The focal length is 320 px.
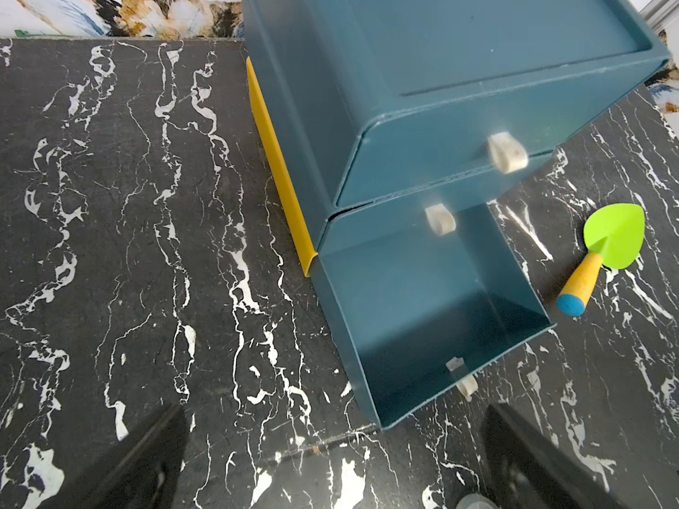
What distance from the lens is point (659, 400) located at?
363 mm

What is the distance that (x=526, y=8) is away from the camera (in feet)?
0.53

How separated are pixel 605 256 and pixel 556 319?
0.12 meters

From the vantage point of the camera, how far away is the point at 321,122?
15.7 centimetres

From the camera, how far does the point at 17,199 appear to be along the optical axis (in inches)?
11.47

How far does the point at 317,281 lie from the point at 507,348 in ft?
0.58

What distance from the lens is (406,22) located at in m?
0.14

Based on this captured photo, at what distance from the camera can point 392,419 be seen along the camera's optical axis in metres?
0.25

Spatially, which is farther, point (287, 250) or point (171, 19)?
point (171, 19)

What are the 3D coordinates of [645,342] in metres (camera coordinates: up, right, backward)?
(-0.097, 0.364, -0.382)

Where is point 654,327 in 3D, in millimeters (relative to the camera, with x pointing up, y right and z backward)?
(-82, 384, -391)

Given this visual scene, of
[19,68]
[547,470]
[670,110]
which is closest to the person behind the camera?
[547,470]

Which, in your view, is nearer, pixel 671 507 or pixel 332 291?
pixel 332 291

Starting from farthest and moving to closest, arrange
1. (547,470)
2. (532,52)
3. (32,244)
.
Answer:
(32,244)
(532,52)
(547,470)

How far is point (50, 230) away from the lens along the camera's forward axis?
11.40 inches

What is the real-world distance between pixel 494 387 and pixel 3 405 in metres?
0.43

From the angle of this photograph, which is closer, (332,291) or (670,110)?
(332,291)

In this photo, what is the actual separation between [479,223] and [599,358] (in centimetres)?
20.4

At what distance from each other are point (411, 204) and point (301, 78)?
0.347 feet

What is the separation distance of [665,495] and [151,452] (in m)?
0.49

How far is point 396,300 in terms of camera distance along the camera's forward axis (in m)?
0.33

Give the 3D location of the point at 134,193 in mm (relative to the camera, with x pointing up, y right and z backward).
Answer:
(58, -205, -314)

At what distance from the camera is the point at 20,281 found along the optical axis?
273mm
